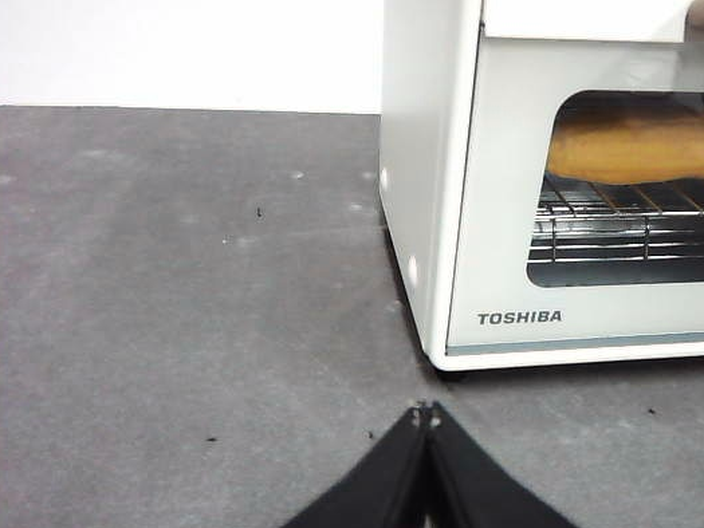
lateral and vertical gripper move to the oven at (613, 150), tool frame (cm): right by 7.5, up by 4.1
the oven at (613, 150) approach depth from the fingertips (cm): 14.9
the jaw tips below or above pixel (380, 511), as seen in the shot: above
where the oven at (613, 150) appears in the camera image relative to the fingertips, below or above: above
